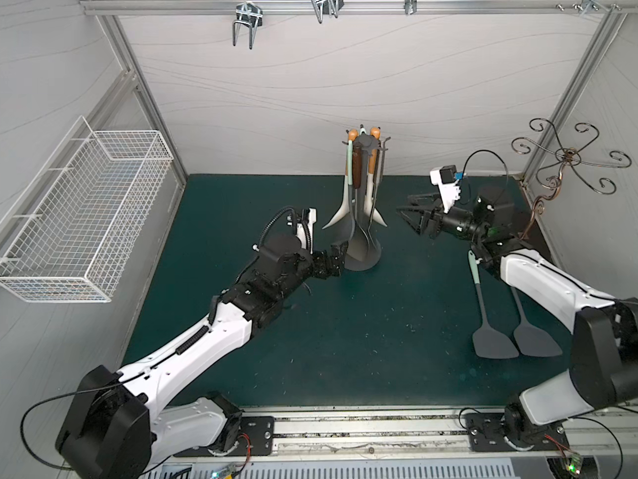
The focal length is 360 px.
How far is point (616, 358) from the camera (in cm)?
45.0
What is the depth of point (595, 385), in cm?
45.7
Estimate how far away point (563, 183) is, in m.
0.872
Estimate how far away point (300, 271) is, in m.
0.678
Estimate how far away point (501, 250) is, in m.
0.651
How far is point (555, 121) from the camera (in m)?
1.076
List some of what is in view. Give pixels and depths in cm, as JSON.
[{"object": "grey spatula mint handle", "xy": [488, 343], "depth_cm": 85.3}, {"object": "steel turner wood handle", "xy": [361, 143], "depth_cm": 73.7}, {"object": "copper mug tree stand", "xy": [555, 168], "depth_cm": 86.4}]
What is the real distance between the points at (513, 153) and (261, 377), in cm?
78.1
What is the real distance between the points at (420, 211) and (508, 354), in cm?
40.4
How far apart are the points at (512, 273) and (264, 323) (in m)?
0.425
